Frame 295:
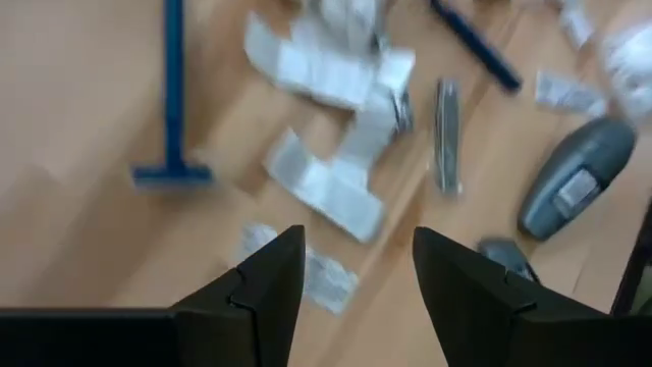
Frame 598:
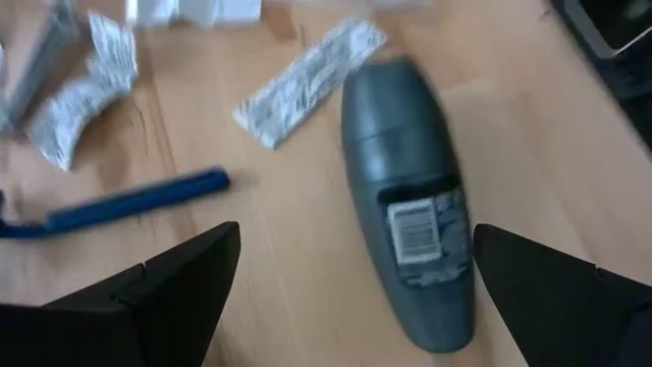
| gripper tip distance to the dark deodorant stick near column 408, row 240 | 0.8 inches |
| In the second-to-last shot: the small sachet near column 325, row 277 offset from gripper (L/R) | 0.5 inches to the left |
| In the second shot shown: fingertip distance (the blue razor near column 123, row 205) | 4.4 inches |
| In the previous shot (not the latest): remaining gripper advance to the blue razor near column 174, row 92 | 3.7 inches |
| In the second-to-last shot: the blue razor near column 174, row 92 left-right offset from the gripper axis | 3.8 inches to the left |
